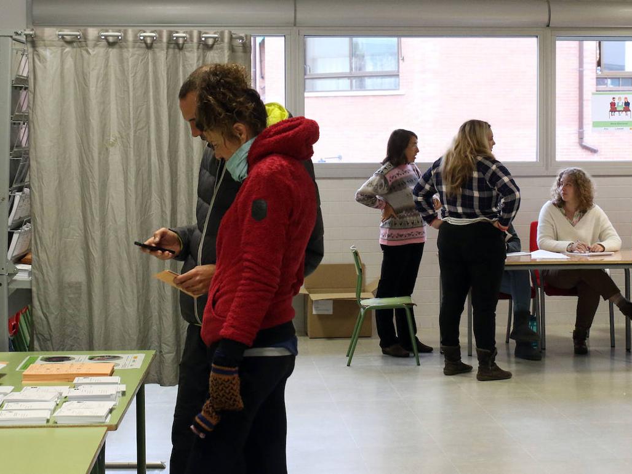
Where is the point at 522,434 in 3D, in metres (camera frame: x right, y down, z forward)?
(0.99, 0.95, 3.91)

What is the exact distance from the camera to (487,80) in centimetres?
667

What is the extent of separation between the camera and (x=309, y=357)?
5562 millimetres

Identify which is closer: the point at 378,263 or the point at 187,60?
the point at 187,60

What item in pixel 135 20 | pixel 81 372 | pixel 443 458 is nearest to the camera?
pixel 81 372

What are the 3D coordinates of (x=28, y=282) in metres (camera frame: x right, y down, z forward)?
(-1.37, 0.22, 3.86)

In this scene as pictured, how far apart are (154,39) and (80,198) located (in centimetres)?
84

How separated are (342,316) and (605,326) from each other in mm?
2203

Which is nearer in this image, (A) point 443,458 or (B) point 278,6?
(A) point 443,458

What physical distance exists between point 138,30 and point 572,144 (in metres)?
4.13

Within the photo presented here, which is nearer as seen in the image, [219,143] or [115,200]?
[219,143]

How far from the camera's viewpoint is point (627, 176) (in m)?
6.76

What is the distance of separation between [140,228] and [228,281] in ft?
7.04

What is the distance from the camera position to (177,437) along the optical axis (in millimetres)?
2468

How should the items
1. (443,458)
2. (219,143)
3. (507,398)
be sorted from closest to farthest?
(219,143)
(443,458)
(507,398)

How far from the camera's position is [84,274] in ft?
12.9

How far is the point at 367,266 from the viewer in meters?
6.56

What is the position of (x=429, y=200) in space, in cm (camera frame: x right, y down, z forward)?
(72, -23, 519)

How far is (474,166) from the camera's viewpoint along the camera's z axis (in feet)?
15.4

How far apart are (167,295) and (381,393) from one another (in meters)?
1.43

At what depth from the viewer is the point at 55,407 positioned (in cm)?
223

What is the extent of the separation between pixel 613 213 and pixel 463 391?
284 cm

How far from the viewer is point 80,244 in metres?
3.91
